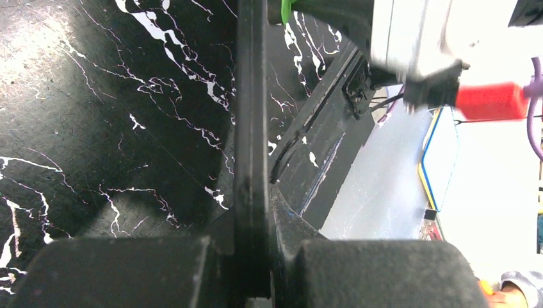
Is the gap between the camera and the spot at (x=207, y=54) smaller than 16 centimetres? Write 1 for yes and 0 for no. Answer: 0
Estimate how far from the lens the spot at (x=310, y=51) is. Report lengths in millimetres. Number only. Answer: 387
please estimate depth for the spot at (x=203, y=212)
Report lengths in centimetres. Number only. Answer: 27.1
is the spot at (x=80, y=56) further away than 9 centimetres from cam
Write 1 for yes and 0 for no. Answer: 1
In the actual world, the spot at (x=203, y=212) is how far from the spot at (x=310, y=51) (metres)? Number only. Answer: 0.263
